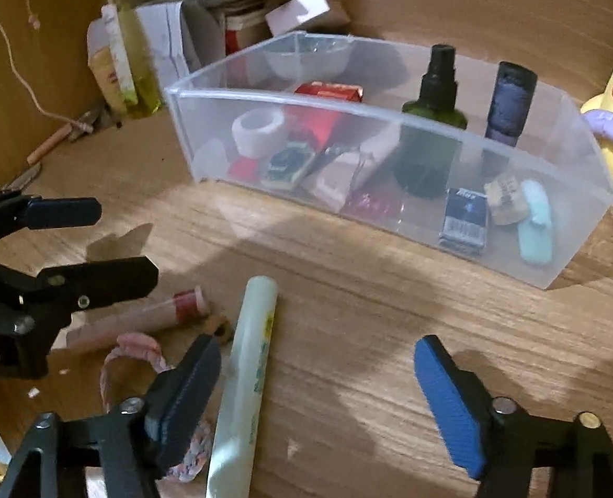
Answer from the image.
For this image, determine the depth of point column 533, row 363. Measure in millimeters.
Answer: About 121 millimeters.
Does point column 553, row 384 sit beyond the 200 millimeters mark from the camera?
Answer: Nope.
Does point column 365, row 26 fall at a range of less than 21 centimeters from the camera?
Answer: Nope.
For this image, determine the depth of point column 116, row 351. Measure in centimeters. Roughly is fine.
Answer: About 13 centimeters.
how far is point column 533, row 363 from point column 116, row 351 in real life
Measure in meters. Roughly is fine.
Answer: About 0.20 meters.
